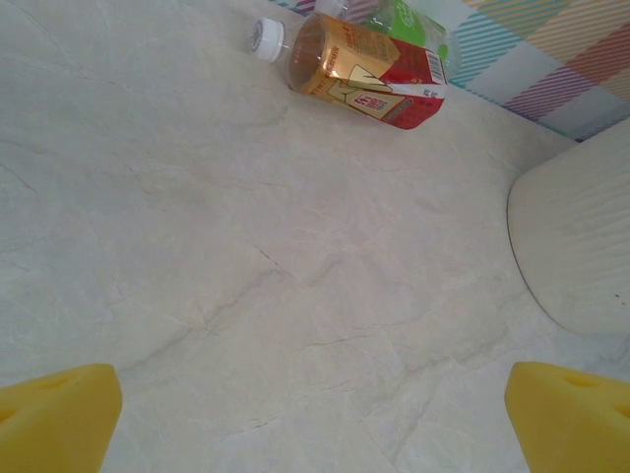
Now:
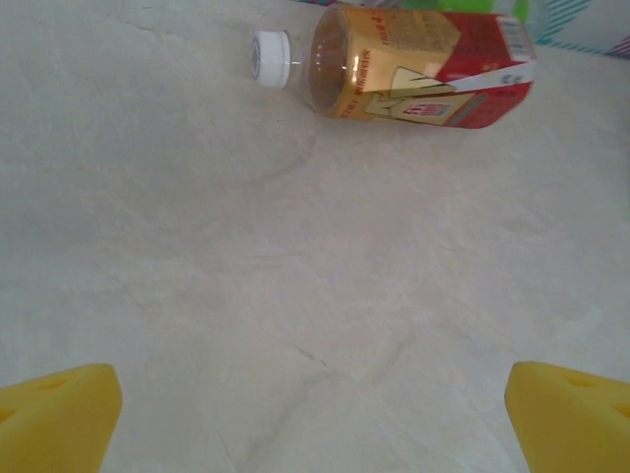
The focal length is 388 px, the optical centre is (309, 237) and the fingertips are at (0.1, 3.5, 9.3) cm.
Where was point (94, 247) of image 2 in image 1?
[116, 142]
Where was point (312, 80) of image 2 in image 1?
[293, 63]
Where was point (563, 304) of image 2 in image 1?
[449, 264]
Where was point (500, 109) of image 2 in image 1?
[421, 116]
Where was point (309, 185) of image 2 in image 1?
[279, 139]
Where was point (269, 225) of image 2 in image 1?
[247, 159]
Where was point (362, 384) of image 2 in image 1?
[301, 284]
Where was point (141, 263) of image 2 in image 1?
[150, 162]
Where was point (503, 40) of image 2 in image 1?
[428, 66]
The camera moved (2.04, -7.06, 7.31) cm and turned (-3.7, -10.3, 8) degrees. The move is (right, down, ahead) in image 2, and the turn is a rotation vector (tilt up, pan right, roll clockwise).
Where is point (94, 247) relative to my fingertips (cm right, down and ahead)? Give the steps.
Match in image 1: (116, 142)
Lens distortion: small
Corrected for the turn = (116, 142) rotated by (3.7, 10.3, -8) degrees = (182, 145)
Parallax in y = 145 - 247 = -102 px
Pixels from centre = 145 - 237 = -92 px
Depth = (focal length * move down - pixels from centre * move ahead) / parallax = (388 * (-7.06) - (-92) * 7.31) / (-102) = (-2739.28 - (-672.52)) / (-102) = -2066.76 / (-102) = 20.3 cm
Right of the camera ≈ -11.4 cm
Down from the camera ≈ 0.5 cm
From the fingertips = (right, down, depth) - fingertips = (-11.4, 0.5, 20.3) - (0.1, 3.5, 9.3) = (-11.5, -3.0, 11.0) cm
Between the fingers? no
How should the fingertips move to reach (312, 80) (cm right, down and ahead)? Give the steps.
Match in image 1: (293, 63)
Lens distortion: small
Corrected for the turn = (293, 63) rotated by (3.7, 10.3, -8) degrees = (337, 31)
Parallax in y = 31 - 80 = -49 px
Pixels from centre = 31 - 237 = -206 px
Depth = (focal length * move down - pixels from centre * move ahead) / parallax = (388 * (-7.06) - (-206) * 7.31) / (-49) = (-2739.28 - (-1505.86)) / (-49) = -1233.42 / (-49) = 25.2 cm
Right of the camera = (x - centre x) * depth / focal length = (312 - 309) * 25.2 / 388 = 0.2 cm
Down from the camera = (y - centre y) * depth / focal length = (80 - 237) * 25.2 / 388 = -10.2 cm
From the fingertips = (right, down, depth) - fingertips = (0.2, -10.2, 25.2) - (0.1, 3.5, 9.3) = (0.1, -13.7, 15.9) cm
Between the fingers? no
